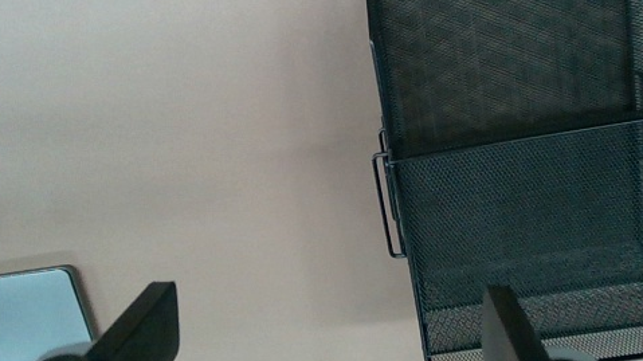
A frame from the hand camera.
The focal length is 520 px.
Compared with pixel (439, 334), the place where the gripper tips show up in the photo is higher.
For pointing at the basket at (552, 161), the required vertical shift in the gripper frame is down.
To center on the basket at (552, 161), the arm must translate right.
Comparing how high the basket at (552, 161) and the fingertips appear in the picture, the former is higher.
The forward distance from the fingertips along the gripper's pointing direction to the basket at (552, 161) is 0.364 m.
